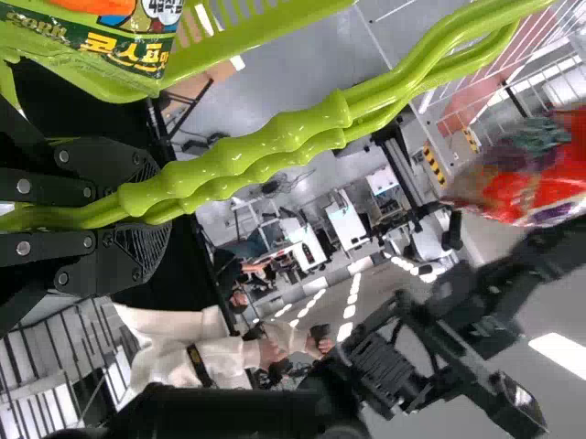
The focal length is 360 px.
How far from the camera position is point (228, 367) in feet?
3.994

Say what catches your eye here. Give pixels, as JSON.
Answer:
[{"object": "bag", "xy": [101, 50]}, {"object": "basket handles", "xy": [256, 151]}]

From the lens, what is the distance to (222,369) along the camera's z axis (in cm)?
121.4
